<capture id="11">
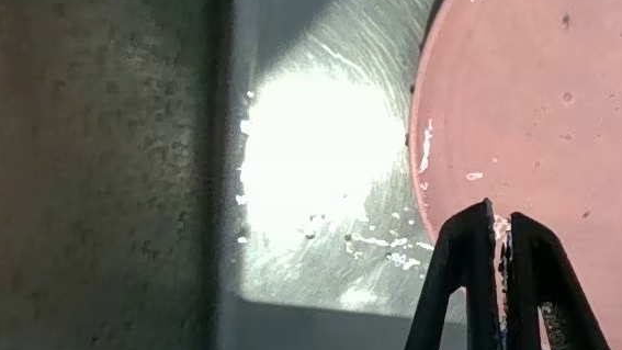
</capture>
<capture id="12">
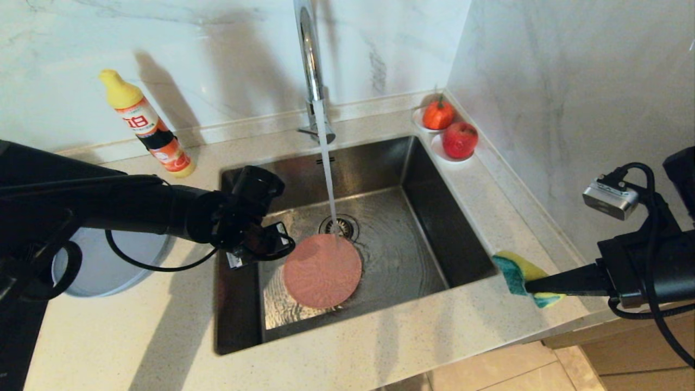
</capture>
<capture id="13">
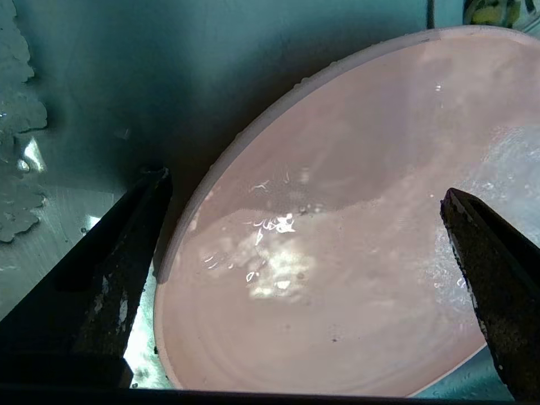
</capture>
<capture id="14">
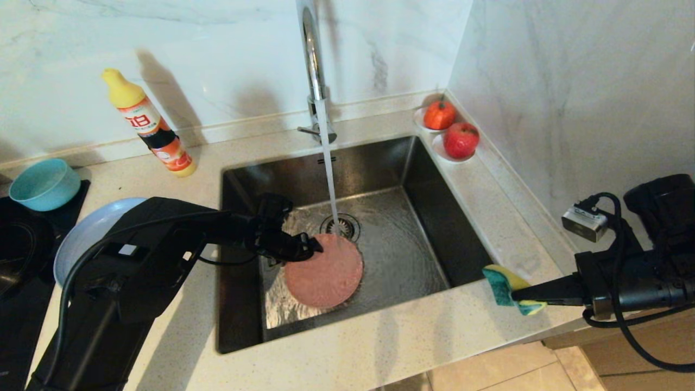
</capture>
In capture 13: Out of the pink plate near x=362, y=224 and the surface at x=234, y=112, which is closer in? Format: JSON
{"value": "surface at x=234, y=112"}
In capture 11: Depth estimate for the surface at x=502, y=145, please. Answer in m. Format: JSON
{"value_m": 0.265}
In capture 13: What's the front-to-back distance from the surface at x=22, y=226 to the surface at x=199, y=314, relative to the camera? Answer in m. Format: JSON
{"value_m": 0.026}
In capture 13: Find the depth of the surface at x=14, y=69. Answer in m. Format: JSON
{"value_m": 0.092}
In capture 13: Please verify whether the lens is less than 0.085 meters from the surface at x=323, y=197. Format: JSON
{"value": false}
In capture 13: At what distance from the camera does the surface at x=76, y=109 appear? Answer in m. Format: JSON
{"value_m": 0.102}
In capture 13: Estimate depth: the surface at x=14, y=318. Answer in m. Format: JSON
{"value_m": 0.067}
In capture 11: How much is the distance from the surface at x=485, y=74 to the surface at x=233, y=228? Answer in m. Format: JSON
{"value_m": 0.115}
